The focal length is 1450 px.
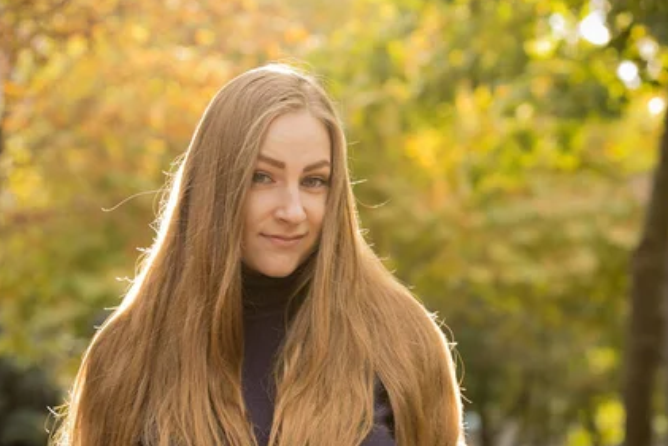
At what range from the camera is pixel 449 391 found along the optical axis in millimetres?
2796

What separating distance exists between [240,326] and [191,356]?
0.38 ft

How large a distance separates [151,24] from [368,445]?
11129 millimetres

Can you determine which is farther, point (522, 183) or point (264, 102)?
point (522, 183)

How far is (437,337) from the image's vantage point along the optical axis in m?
2.83

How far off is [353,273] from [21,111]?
11880 millimetres

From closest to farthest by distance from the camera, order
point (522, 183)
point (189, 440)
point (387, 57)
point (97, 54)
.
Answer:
point (189, 440)
point (387, 57)
point (97, 54)
point (522, 183)

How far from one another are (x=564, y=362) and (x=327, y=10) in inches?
619

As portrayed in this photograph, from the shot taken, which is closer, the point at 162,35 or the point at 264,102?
the point at 264,102

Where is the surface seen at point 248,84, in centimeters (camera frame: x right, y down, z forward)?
(-17, -27, 283)

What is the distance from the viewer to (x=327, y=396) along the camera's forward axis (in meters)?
2.72

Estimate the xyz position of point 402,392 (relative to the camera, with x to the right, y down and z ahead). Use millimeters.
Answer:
(128, 319, 2724)

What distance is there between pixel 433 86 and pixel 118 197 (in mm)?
7123

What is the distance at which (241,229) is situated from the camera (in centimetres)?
280

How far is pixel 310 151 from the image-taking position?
2.78 meters

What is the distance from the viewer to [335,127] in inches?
112

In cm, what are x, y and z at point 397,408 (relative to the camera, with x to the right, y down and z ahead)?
(12, 35, 271)

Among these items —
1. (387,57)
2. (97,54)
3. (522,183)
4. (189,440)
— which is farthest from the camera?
(522,183)

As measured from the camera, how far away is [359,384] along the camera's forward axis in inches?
107

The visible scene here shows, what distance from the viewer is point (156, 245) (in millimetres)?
2968

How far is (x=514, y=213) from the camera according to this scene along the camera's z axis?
63.5 feet

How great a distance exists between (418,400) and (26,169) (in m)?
13.1
